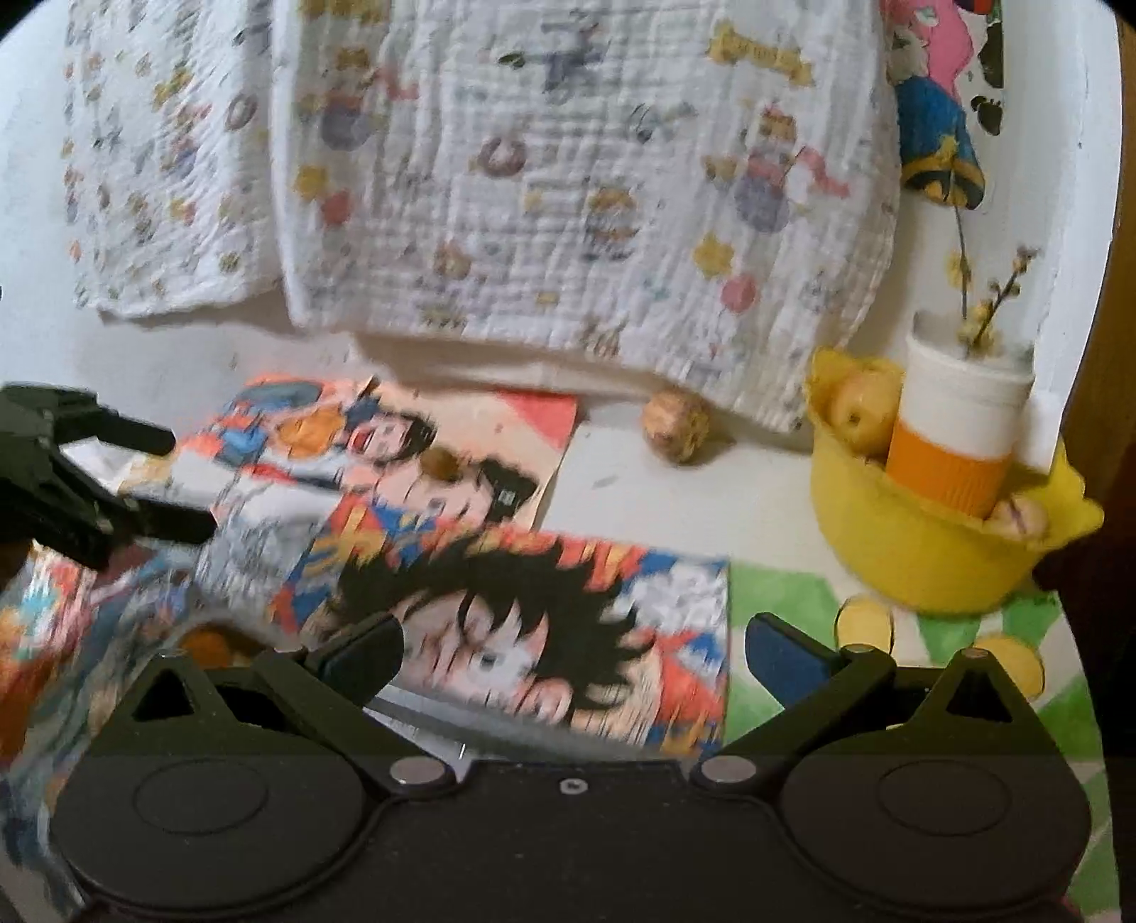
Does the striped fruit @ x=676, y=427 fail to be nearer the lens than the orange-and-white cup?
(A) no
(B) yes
(B) yes
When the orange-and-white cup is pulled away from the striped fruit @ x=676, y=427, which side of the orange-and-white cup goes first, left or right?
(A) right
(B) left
(A) right
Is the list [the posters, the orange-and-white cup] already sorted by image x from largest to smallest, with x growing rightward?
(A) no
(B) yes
(A) no
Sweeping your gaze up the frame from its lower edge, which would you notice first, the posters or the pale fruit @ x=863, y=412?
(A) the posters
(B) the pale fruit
(A) the posters
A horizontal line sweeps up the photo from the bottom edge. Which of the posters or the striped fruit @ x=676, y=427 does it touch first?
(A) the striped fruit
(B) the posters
(B) the posters
